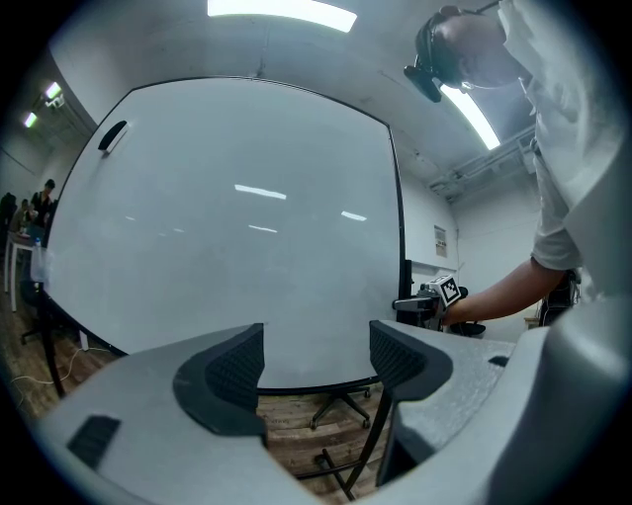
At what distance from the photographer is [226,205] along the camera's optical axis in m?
0.178

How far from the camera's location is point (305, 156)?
294 mm

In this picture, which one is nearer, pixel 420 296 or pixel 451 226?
pixel 420 296

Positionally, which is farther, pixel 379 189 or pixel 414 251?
pixel 414 251

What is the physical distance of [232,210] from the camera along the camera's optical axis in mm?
180

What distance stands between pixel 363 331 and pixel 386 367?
18.7cm

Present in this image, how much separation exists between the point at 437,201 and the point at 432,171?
0.771 meters

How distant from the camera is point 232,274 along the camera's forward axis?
0.567 ft

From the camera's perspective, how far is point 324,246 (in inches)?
11.13

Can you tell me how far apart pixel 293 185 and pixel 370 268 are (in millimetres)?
241

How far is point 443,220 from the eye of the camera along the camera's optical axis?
8.600ft

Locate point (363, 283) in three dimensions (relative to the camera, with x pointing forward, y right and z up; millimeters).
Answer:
(305, 101, -65)

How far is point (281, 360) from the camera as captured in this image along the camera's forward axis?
17.9 cm

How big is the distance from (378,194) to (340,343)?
35.2 centimetres

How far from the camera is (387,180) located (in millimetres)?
375

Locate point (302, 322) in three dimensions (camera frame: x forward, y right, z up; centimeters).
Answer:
(19.4, -1.9, -9.7)

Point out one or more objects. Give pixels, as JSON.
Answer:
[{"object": "small dark eraser", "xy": [113, 135]}]

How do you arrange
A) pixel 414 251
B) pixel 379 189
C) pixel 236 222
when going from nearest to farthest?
pixel 236 222, pixel 379 189, pixel 414 251
